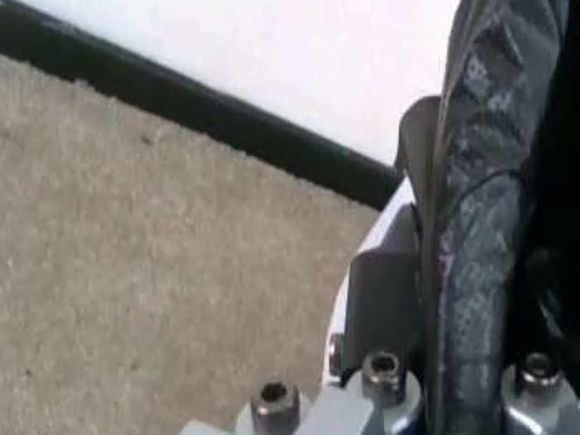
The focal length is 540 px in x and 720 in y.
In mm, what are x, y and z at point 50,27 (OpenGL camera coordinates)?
(-228, 139, -572)

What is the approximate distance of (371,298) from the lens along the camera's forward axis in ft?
0.365

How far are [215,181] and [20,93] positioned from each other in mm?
194

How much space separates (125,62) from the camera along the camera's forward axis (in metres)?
0.584

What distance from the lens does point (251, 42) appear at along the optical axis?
0.555 metres

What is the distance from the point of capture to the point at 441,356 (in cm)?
8.3

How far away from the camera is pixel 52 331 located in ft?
1.578

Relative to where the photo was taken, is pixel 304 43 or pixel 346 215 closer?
pixel 304 43

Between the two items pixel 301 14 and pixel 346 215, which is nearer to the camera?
pixel 301 14

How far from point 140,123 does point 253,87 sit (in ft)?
0.406

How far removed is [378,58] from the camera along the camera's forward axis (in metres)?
0.542

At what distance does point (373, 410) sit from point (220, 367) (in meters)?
0.441

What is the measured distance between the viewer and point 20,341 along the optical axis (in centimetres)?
47.0

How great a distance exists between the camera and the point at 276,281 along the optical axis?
0.569 meters

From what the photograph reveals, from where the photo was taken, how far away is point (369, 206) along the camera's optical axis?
651 millimetres

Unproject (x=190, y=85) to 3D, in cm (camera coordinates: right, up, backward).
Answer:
(-10.0, 10.4, -59.3)

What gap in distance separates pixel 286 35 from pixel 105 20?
177 mm

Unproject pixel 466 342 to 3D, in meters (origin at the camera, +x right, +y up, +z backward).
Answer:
(0.028, -0.015, -0.082)

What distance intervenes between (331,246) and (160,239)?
183 mm

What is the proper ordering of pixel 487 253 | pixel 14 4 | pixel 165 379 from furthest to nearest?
1. pixel 14 4
2. pixel 165 379
3. pixel 487 253

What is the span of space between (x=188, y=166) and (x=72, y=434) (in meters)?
0.235

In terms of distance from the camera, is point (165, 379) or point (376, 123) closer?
point (165, 379)

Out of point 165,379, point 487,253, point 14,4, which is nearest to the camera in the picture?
point 487,253
